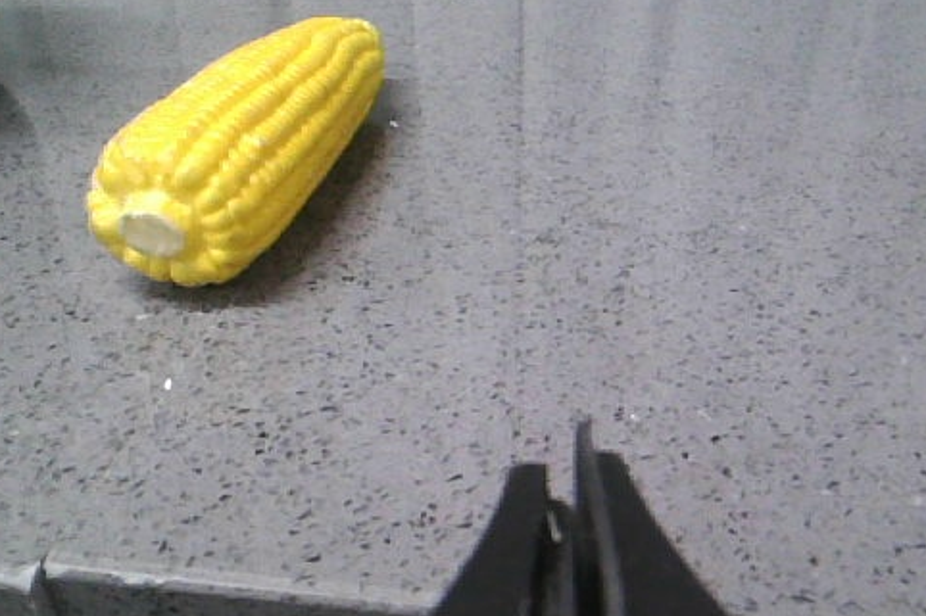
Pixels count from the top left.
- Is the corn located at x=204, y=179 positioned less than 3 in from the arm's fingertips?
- No.
